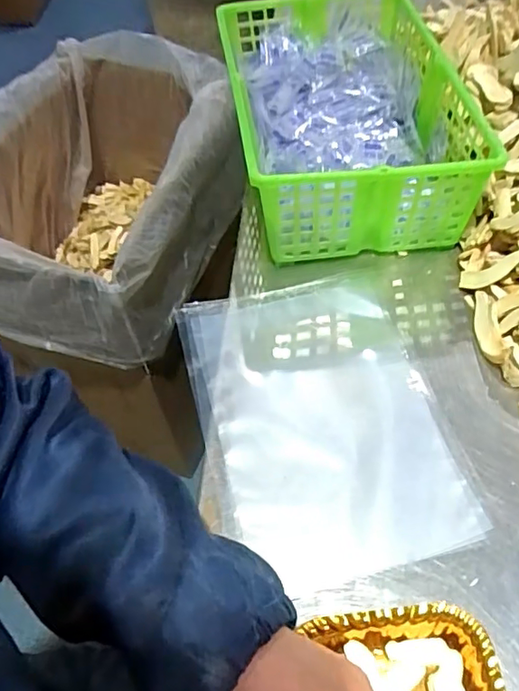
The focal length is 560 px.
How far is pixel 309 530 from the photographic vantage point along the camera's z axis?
37.8cm

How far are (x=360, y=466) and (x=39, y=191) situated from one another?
1.043 meters

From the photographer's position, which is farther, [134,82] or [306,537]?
[134,82]

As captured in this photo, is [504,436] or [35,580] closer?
[35,580]

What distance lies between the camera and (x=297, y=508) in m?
0.391

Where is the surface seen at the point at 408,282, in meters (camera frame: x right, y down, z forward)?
(0.143, -0.060, 0.527)

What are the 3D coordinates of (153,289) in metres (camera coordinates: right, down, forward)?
(-0.155, -0.081, 0.851)

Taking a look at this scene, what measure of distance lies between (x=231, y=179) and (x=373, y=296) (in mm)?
582

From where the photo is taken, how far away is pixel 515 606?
0.335m

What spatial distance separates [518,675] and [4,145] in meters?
1.060

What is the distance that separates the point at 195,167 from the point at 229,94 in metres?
0.187

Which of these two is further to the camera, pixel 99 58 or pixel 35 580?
pixel 99 58

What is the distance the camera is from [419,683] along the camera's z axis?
0.997 ft

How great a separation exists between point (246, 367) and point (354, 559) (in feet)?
0.599

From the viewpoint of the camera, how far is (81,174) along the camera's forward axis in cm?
131.1

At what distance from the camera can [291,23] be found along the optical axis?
26.44 inches

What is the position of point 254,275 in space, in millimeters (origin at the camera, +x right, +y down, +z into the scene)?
(-3, -66, 543)

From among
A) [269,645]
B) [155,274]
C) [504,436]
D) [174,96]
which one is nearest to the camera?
[269,645]

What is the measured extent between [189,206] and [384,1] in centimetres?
38.4

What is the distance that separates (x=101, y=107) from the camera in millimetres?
1236

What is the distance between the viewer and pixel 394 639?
32.1cm

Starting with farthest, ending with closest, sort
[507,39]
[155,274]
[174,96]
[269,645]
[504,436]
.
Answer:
[174,96] > [155,274] > [507,39] > [504,436] > [269,645]

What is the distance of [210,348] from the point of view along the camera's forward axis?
48.1cm
